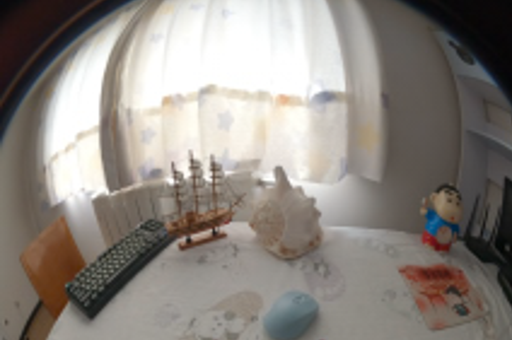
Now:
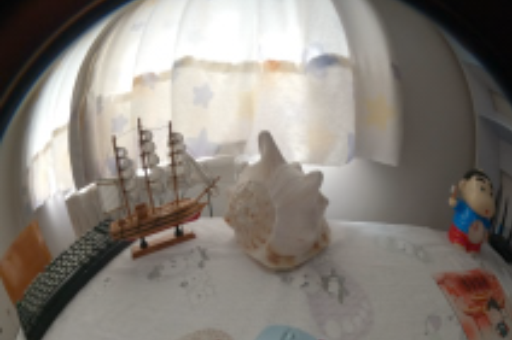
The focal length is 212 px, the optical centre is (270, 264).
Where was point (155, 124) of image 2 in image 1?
[185, 141]
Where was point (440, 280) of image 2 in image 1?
[402, 269]
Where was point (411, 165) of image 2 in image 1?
[395, 179]
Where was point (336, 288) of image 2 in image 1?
[323, 270]
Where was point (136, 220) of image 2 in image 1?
[186, 223]
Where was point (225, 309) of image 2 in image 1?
[255, 280]
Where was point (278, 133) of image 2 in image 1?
[286, 158]
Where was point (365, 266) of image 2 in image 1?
[345, 258]
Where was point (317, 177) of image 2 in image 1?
[311, 201]
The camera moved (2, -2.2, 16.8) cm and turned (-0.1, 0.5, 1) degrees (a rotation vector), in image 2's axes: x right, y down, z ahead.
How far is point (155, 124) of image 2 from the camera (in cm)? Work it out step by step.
Match in image 1: (185, 141)
Lens distortion: too large to triangulate
Estimated depth ≈ 45.1 cm
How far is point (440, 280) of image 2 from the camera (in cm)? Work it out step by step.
Match in image 1: (402, 269)
Lens distortion: too large to triangulate
Estimated depth ≈ 27.8 cm
